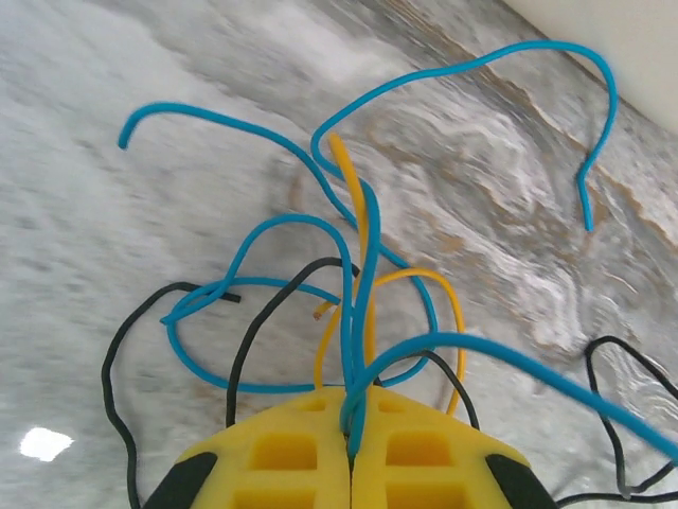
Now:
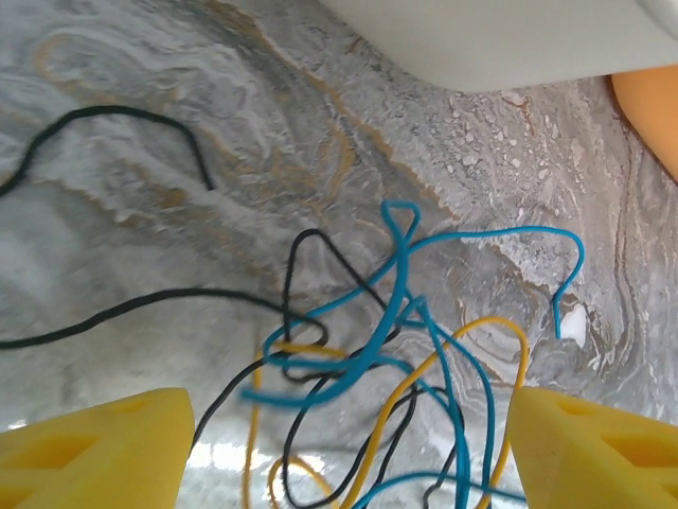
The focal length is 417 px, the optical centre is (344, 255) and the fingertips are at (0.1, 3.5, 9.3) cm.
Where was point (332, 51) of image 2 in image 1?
[589, 116]
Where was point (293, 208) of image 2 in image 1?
[552, 260]
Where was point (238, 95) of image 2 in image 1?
[511, 156]
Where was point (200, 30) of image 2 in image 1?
[484, 101]
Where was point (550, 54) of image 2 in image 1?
out of view
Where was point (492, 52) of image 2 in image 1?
out of view
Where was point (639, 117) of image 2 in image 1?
out of view
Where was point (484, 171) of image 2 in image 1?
out of view
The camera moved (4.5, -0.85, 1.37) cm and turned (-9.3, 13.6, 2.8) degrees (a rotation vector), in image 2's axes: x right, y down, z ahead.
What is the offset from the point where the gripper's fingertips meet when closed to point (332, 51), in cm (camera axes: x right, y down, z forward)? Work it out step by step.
Same point in image 1: (589, 116)
Lens distortion: small
With the camera's turn undone = (589, 116) rotated by (9.3, -13.6, -2.8) degrees = (474, 45)
Disparity in x = 474 - 332 = 142 px
Pixels from centre = 474 - 344 = 130 px
Depth = (focal length * move right - pixels from centre * move ahead) / disparity = (417 * 4.5 - 130 * 1.37) / 142 = (1876.5 - 178.1) / 142 = 1698.4 / 142 = 12.0 cm
Right of the camera = (x - centre x) * depth / focal length = (332 - 344) * 12.0 / 417 = -0.3 cm
Down from the camera = (y - centre y) * depth / focal length = (51 - 255) * 12.0 / 417 = -5.9 cm
Offset = (right, down, depth) - fingertips = (-0.3, -5.9, 12.0) - (0.1, 3.5, 9.3) = (-0.4, -9.4, 2.7) cm
Between the fingers? no
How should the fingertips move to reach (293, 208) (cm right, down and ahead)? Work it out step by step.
Same point in image 1: (552, 260)
Lens distortion: small
With the camera's turn undone = (552, 260) rotated by (9.3, -13.6, -2.8) degrees = (440, 187)
Disparity in x = 440 - 293 = 147 px
Pixels from centre = 440 - 344 = 96 px
Depth = (focal length * move right - pixels from centre * move ahead) / disparity = (417 * 4.5 - 96 * 1.37) / 147 = (1876.5 - 131.52) / 147 = 1744.98 / 147 = 11.9 cm
Right of the camera = (x - centre x) * depth / focal length = (293 - 344) * 11.9 / 417 = -1.5 cm
Down from the camera = (y - centre y) * depth / focal length = (208 - 255) * 11.9 / 417 = -1.3 cm
Offset = (right, down, depth) - fingertips = (-1.5, -1.3, 11.9) - (0.1, 3.5, 9.3) = (-1.6, -4.8, 2.6) cm
Between the fingers? no
